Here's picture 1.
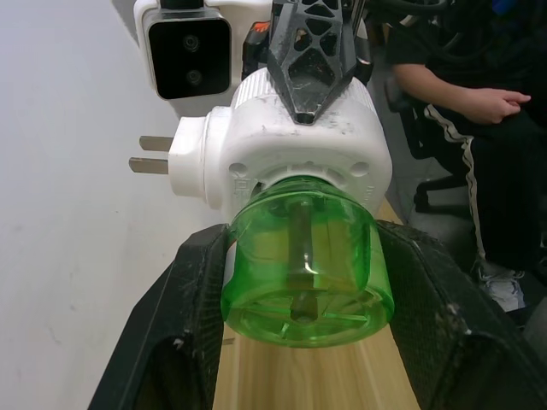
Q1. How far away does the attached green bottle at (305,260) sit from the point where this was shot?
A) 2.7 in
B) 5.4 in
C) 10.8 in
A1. A

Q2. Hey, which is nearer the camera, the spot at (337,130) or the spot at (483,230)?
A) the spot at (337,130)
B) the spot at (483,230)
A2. A

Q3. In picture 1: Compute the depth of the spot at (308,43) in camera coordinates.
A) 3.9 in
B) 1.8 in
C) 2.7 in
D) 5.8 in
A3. A

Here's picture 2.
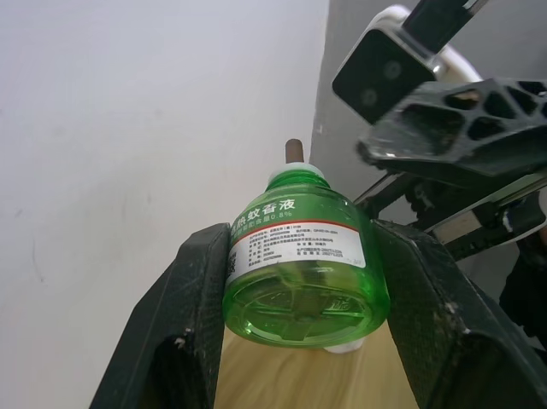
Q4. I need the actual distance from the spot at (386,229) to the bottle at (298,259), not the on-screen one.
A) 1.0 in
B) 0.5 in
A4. A

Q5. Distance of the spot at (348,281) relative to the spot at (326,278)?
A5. 0.2 in

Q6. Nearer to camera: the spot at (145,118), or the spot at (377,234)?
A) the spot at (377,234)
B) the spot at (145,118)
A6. A

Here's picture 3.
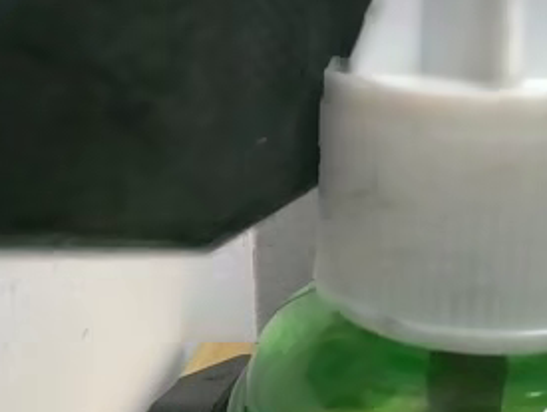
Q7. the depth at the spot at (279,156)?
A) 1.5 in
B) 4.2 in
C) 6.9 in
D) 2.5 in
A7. D

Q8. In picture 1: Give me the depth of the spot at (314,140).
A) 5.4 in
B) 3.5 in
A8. B

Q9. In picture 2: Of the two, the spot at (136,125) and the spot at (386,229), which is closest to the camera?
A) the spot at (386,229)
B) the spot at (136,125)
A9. A

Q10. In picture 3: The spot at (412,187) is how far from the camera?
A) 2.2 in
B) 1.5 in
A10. A

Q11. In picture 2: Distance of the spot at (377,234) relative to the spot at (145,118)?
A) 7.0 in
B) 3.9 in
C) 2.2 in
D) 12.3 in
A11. D

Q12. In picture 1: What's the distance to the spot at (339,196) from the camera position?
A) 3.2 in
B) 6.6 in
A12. A

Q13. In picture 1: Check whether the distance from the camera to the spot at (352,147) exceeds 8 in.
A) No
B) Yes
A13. A

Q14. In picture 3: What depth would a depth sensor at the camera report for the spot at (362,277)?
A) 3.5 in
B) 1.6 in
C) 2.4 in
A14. C

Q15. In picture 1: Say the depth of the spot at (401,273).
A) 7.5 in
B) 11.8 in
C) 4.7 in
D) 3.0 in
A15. D

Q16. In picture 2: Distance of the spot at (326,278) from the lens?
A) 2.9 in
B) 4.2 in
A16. A

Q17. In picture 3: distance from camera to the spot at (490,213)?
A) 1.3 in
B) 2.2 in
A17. B

